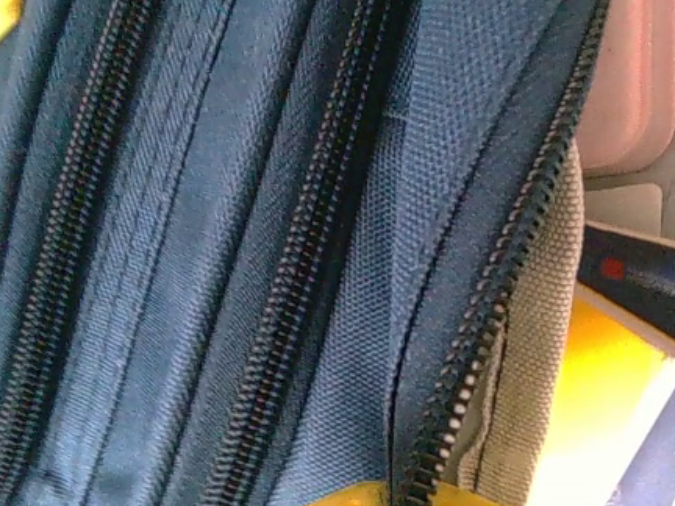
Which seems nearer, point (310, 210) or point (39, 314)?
point (310, 210)

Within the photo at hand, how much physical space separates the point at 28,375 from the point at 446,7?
0.116m

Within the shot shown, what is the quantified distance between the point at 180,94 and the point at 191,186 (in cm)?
1.8

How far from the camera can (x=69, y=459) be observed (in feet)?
0.457

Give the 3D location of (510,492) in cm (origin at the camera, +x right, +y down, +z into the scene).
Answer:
(2.9, 4.0, 9.7)

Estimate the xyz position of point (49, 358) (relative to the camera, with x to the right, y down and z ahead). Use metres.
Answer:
(-0.063, 0.023, 0.137)

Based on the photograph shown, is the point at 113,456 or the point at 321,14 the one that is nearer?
the point at 321,14

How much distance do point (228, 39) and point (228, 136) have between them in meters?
0.017

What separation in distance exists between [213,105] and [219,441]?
0.062m

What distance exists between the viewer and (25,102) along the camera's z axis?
12.8 centimetres

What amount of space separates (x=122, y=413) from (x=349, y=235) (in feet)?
0.203

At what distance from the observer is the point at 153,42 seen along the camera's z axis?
0.399 ft

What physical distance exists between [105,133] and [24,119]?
1.7cm

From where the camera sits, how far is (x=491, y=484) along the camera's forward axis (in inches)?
3.83

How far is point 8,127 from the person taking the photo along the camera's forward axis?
0.129m

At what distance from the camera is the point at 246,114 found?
10.7 centimetres

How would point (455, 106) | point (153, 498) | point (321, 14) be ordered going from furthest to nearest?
point (153, 498) → point (321, 14) → point (455, 106)

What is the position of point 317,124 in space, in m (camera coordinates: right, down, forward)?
(-0.003, -0.021, 0.103)

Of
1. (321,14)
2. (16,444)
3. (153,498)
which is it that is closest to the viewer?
(321,14)

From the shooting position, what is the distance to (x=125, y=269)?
4.97 inches

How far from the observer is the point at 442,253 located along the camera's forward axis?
0.249ft

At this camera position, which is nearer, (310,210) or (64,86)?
(310,210)

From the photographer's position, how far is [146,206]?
123mm
